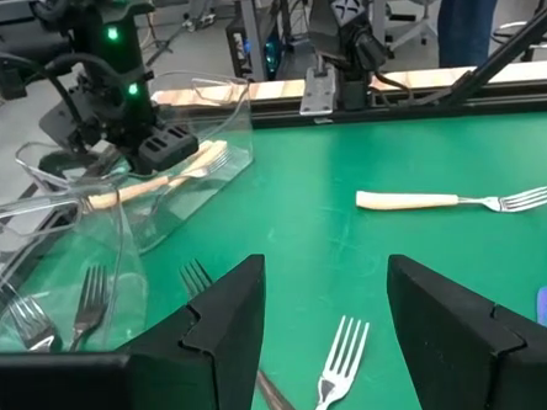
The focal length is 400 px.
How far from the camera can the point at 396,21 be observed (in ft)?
10.605

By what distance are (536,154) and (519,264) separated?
7.52 inches

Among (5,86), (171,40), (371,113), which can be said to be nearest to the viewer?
(5,86)

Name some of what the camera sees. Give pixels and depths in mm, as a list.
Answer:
- silver-tined fork (341, 360): 308 mm

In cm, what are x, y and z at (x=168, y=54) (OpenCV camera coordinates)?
(-88.5, -126.9, 338.8)

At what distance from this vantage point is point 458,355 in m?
0.068

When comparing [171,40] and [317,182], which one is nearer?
[317,182]

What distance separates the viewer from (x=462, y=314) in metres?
0.069

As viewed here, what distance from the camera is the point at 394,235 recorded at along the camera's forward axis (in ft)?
1.326

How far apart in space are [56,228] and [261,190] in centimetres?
24.5

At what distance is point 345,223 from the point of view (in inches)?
16.86

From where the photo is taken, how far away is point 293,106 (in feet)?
2.084

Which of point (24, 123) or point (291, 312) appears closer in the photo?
point (291, 312)

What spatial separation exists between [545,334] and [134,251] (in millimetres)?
429

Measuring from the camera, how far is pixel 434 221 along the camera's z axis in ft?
1.348

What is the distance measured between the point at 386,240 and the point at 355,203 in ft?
0.219

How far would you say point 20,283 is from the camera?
426 millimetres

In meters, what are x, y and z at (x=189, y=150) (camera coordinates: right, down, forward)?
(-0.086, -0.055, 0.412)
